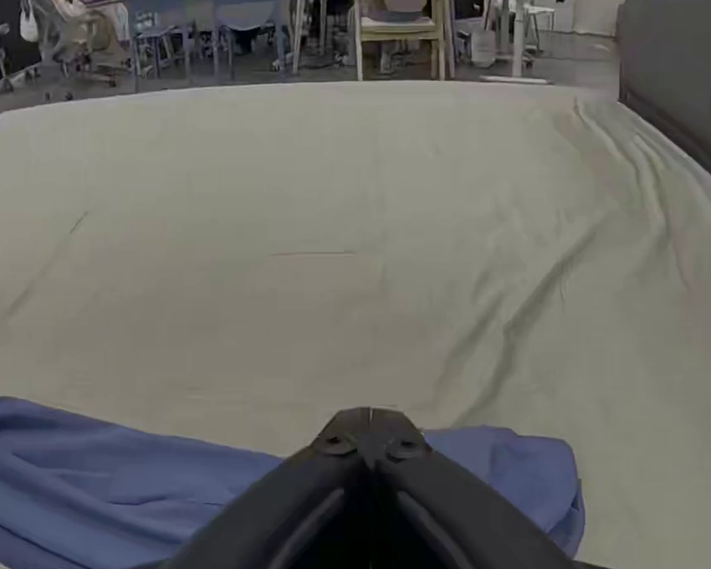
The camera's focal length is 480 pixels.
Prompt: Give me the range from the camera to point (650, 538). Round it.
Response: about 27 centimetres

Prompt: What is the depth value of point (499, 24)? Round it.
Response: about 374 centimetres

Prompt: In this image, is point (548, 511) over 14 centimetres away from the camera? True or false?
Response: true

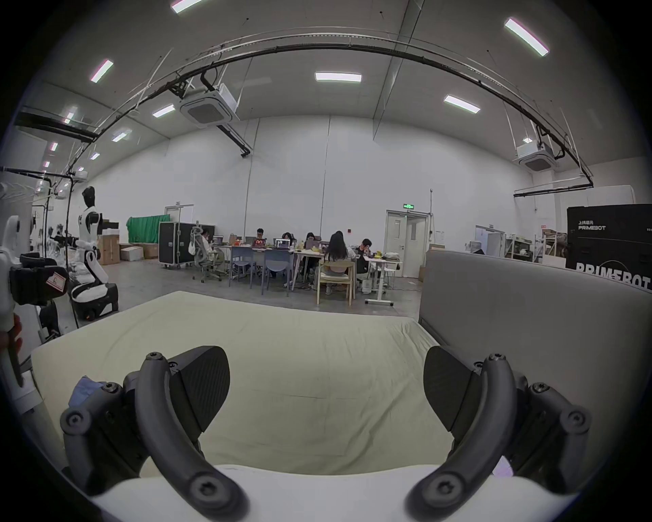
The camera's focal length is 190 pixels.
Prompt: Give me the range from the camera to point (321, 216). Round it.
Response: about 600 centimetres

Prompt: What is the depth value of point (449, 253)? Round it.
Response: about 94 centimetres

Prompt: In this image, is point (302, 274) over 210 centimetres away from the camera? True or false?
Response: true

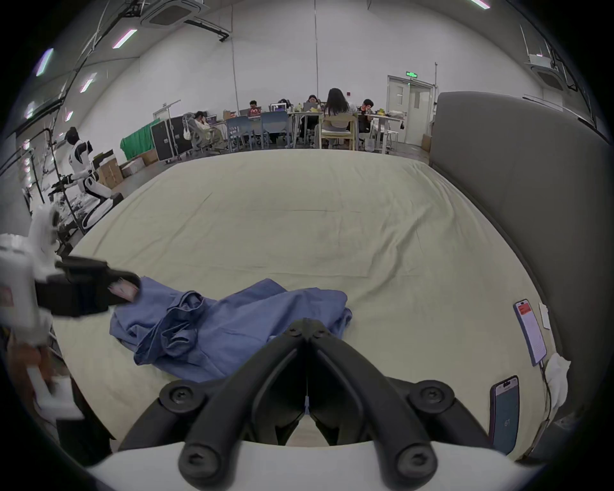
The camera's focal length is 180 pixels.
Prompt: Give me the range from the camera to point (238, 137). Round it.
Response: about 342 centimetres

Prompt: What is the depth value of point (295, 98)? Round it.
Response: about 429 centimetres

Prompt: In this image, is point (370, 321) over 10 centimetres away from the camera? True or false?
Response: true

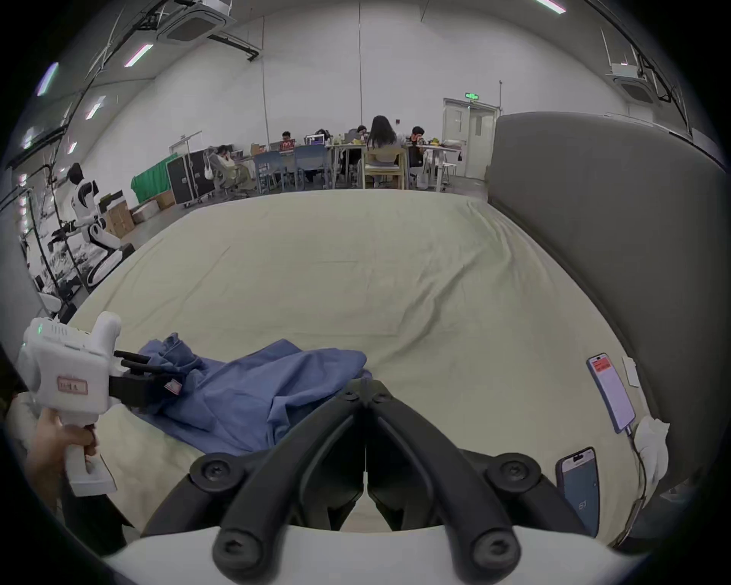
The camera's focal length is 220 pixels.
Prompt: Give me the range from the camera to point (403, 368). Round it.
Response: about 29 centimetres

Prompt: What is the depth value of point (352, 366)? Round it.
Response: about 20 centimetres

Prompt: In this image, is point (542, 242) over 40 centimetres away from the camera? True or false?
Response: true

